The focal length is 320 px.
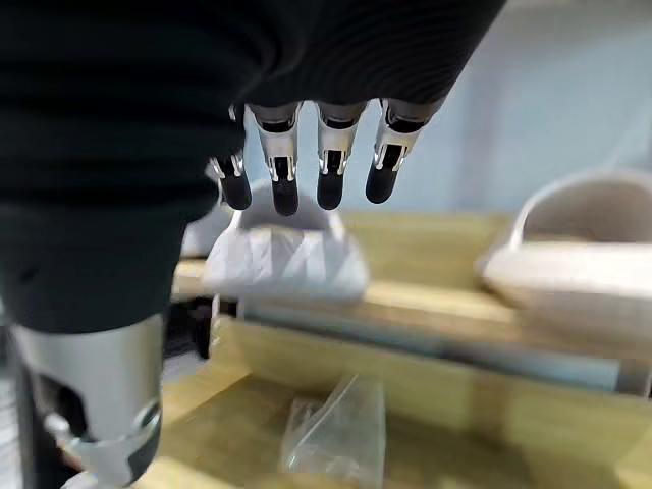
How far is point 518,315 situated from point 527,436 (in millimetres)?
284

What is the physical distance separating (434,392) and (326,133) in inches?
15.37

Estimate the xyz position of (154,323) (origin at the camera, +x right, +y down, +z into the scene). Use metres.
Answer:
(-0.031, 0.013, 0.064)

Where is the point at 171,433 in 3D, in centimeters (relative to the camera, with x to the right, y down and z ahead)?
(-15.9, 19.8, 36.9)

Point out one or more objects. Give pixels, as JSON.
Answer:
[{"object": "clear plastic bag", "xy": [336, 428]}, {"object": "slanted slipper", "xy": [285, 256]}]

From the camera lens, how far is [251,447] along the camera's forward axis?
348 millimetres

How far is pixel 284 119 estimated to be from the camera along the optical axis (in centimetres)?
12.7

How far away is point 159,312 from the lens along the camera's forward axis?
0.064 meters

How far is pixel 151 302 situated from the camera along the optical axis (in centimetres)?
6.1

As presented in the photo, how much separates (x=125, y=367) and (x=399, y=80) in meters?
0.086

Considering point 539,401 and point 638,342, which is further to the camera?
point 539,401

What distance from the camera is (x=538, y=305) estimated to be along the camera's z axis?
184 mm

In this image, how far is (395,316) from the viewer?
0.735ft

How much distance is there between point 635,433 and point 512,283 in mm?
328

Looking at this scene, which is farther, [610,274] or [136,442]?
[610,274]

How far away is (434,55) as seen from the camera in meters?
0.069

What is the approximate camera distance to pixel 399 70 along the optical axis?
0.073 metres
